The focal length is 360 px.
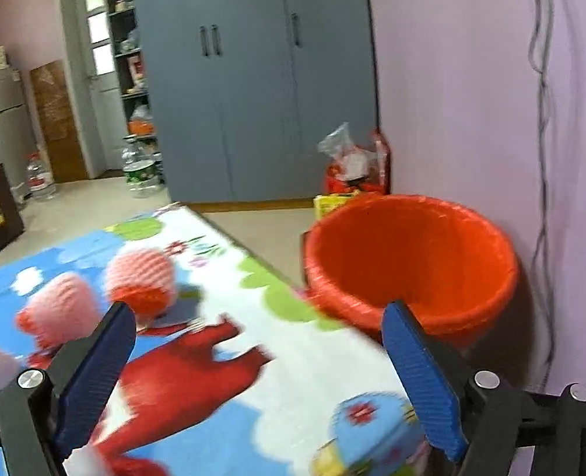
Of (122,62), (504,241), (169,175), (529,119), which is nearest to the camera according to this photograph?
(529,119)

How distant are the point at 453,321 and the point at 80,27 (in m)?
3.66

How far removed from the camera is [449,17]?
0.54 m

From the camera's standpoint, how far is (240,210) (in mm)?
2053

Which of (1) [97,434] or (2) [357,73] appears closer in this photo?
(1) [97,434]

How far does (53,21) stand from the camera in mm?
2281

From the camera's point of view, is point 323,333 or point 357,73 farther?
point 357,73

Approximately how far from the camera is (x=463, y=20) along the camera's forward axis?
0.48m

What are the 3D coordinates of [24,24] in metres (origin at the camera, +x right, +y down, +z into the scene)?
(-2.557, -2.037, 2.269)

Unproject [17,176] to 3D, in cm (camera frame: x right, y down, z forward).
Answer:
(-259.4, -54.1, 262.5)

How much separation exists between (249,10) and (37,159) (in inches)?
96.91

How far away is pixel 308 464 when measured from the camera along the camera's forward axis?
0.751 feet

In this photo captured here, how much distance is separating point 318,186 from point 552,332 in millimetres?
1676

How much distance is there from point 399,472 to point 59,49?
3.62 m

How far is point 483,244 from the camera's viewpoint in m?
0.44

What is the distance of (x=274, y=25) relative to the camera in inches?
59.93

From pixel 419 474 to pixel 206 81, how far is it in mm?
1833

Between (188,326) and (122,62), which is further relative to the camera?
(122,62)

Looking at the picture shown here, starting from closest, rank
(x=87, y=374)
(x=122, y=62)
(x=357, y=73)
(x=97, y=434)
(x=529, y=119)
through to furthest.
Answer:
(x=87, y=374), (x=97, y=434), (x=529, y=119), (x=357, y=73), (x=122, y=62)

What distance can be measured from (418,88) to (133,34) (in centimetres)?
227.1

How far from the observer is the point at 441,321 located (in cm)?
30.9

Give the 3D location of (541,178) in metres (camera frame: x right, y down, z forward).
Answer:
(0.291, -0.061, 0.339)

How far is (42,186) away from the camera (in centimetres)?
261.4
